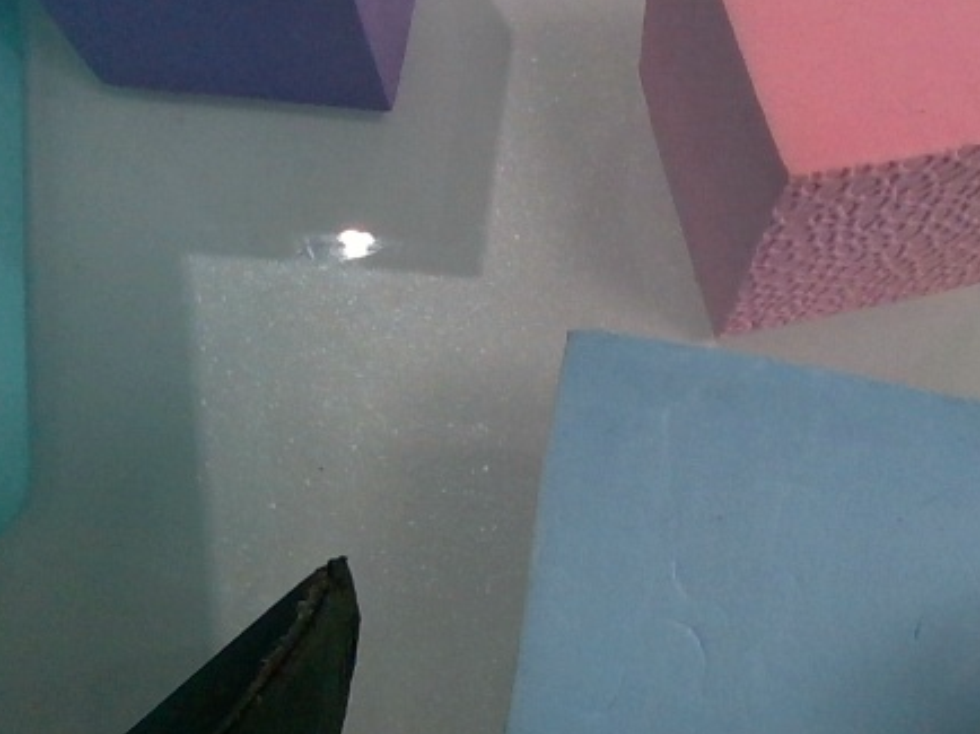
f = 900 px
Query: If I want the fingers aimed exactly at the block, how do I shift them without going forward? Reply in plain English.
Result: To center the block on the tool axis, the gripper moves 0.007 m to the right and 0.003 m down.
